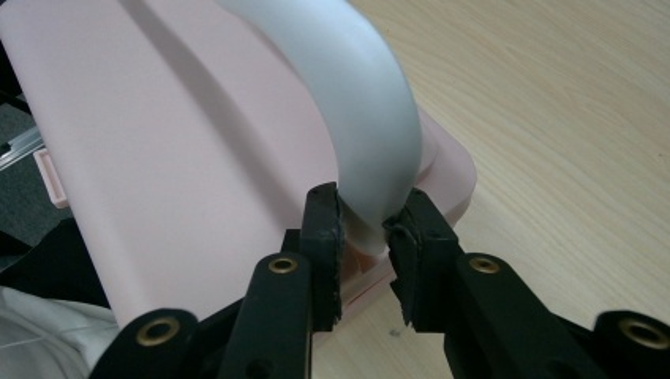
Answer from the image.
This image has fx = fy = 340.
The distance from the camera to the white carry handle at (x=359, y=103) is 6.7 cm.
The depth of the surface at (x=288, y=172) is 13.2 cm.
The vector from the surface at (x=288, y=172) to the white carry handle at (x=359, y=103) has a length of 7.0 cm.
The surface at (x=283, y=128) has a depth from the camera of 14.8 cm.
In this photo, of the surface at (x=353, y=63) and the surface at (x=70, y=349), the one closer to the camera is the surface at (x=353, y=63).
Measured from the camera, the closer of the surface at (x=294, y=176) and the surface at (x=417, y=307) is the surface at (x=417, y=307).
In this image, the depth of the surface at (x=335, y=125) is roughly 7.5 cm.
